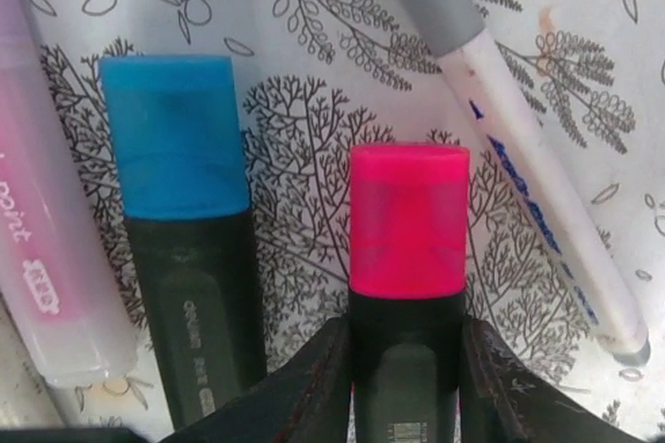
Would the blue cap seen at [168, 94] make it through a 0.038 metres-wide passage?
Yes.
